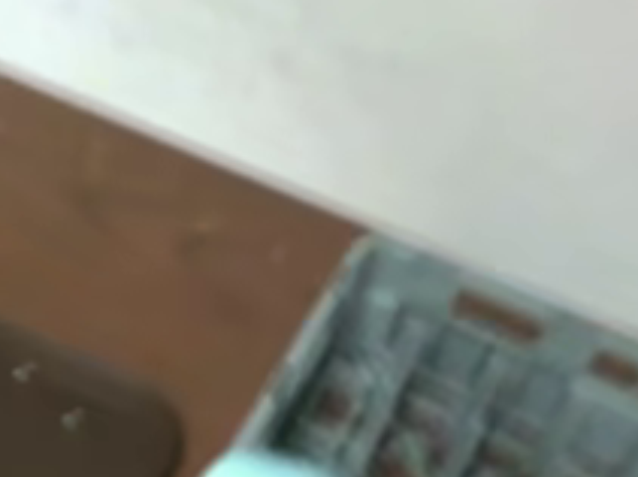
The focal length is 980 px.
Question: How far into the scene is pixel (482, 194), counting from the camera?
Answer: 748 millimetres.

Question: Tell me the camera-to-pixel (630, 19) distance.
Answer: 636 millimetres.

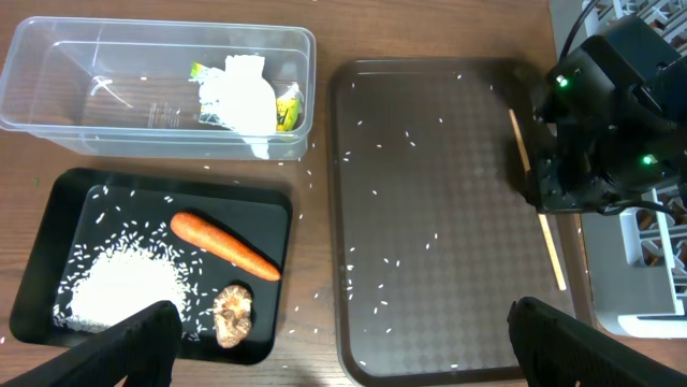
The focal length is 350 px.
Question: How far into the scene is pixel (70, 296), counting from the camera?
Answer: 393 millimetres.

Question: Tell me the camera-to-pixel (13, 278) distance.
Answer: 398 millimetres.

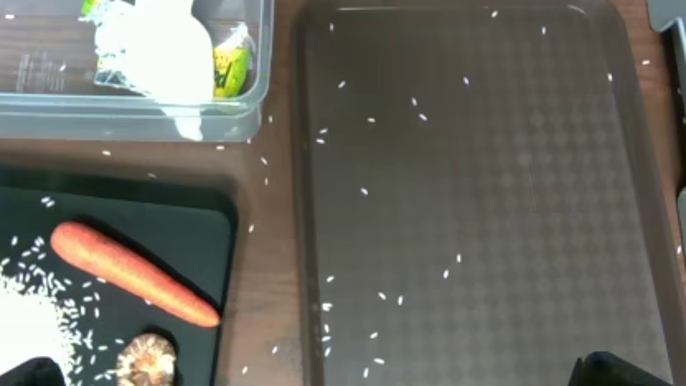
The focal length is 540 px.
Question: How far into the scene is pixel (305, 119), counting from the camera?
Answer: 451 millimetres.

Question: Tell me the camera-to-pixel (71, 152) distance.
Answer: 432 millimetres.

